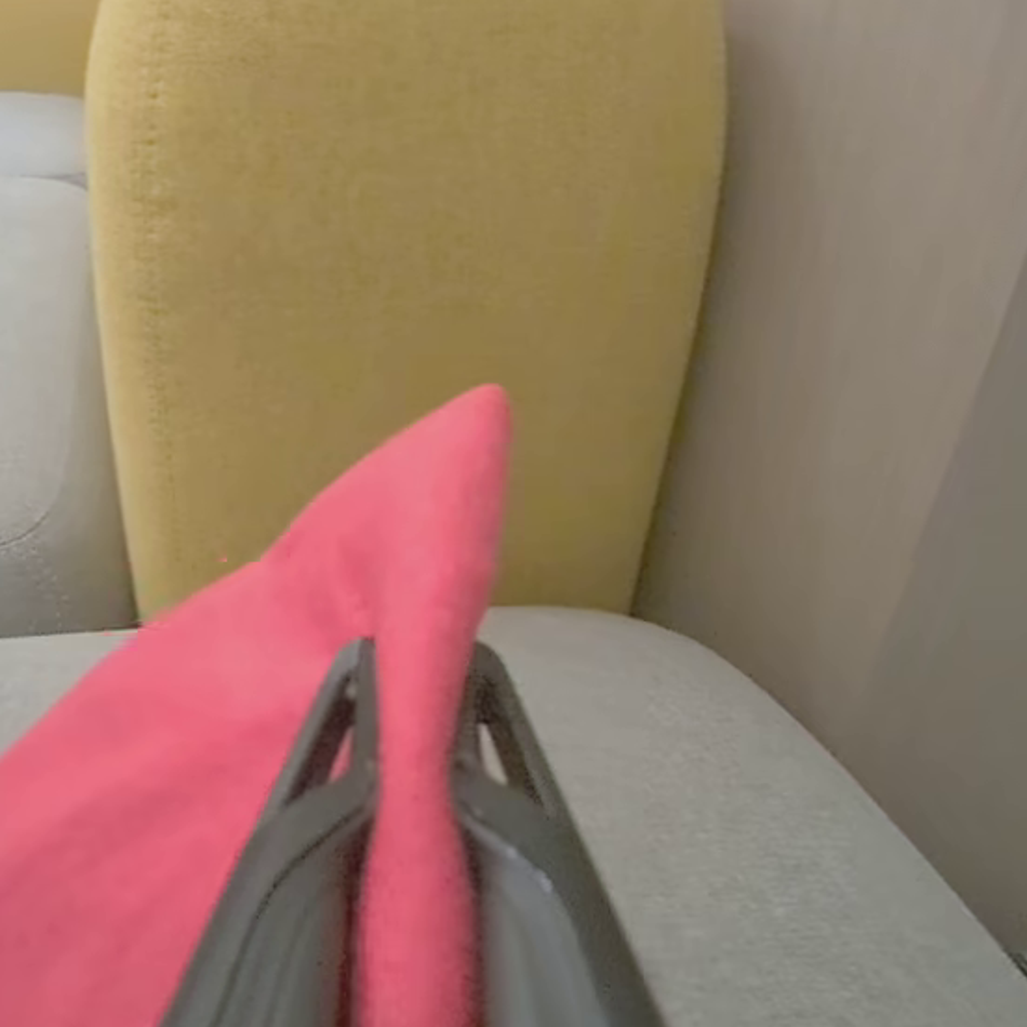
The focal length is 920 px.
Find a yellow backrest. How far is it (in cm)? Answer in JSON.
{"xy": [410, 92], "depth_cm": 39.1}
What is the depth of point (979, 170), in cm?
33.8
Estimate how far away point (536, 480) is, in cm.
50.9
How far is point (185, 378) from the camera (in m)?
0.445
